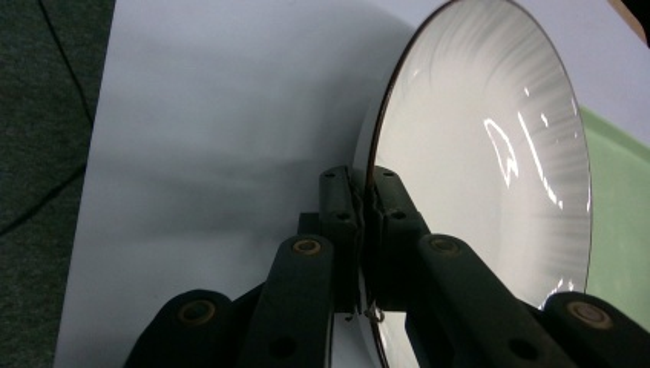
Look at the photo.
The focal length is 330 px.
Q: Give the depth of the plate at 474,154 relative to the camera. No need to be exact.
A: Roughly 19 centimeters from the viewpoint.
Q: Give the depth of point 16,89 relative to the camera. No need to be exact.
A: Roughly 59 centimeters from the viewpoint.
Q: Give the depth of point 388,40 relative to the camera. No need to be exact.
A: Roughly 17 centimeters from the viewpoint.
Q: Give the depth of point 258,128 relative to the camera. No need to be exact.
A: Roughly 12 centimeters from the viewpoint.
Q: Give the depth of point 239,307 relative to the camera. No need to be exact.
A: Roughly 6 centimeters from the viewpoint.
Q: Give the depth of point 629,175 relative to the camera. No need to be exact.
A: Roughly 35 centimeters from the viewpoint.
